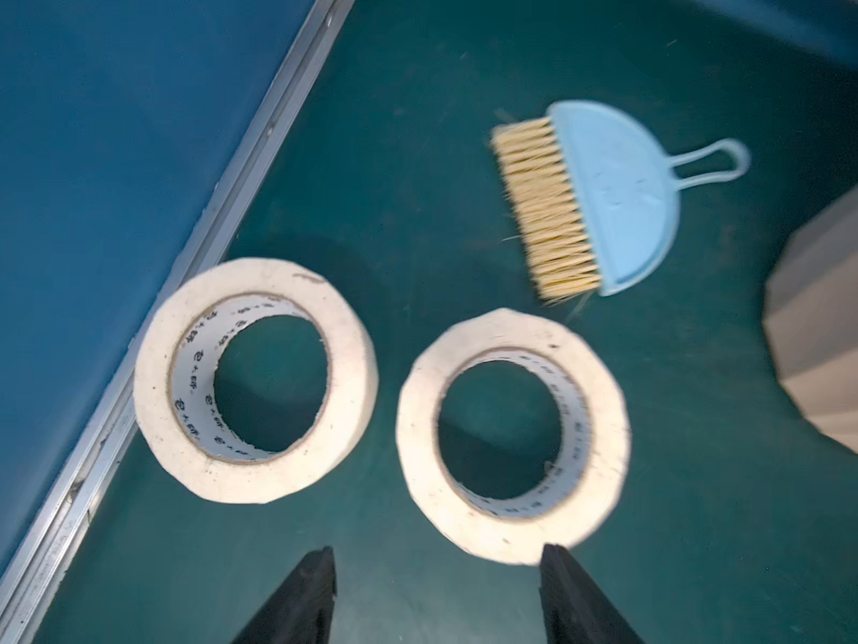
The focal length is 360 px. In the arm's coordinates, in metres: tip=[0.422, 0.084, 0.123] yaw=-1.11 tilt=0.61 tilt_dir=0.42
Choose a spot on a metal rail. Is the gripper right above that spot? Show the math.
Metal rail: pixel (216, 222)
Spot straight below the gripper: (437, 470)
Gap right in the picture ~ -0.150 m
Gap up in the picture ~ 0.144 m
Picture right, in the arm's axes = (cos(yaw), sin(yaw)) = (cos(-1.11), sin(-1.11)) = (0.445, -0.896)
Picture up, in the arm's axes = (-sin(yaw), cos(yaw)) = (0.896, 0.445)
Move = gap right * picture right + gap up * picture up = -0.150 * (0.445, -0.896) + 0.144 * (0.896, 0.445) = (0.062, 0.198) m
Goal = tip + move = (0.422, 0.084) + (0.062, 0.198) = (0.484, 0.282) m
Distance to move = sqrt(0.062**2 + 0.198**2) = 0.207 m
Lined up (within 0.02 m)? 0.207 >= 0.02, so no
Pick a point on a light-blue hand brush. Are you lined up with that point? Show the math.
Light-blue hand brush: pixel (600, 195)
Spot straight below the gripper: (437, 470)
Gap right in the picture ~ 0.104 m
Gap up in the picture ~ 0.149 m
Picture right, in the arm's axes = (cos(yaw), sin(yaw)) = (cos(-1.11), sin(-1.11)) = (0.445, -0.896)
Picture up, in the arm's axes = (-sin(yaw), cos(yaw)) = (0.896, 0.445)
Move = gap right * picture right + gap up * picture up = 0.104 * (0.445, -0.896) + 0.149 * (0.896, 0.445) = (0.180, -0.027) m
Goal = tip + move = (0.422, 0.084) + (0.180, -0.027) = (0.602, 0.057) m
Distance to move = sqrt(0.180**2 + (-0.027)**2) = 0.182 m
Lined up (within 0.02 m)? 0.182 >= 0.02, so no
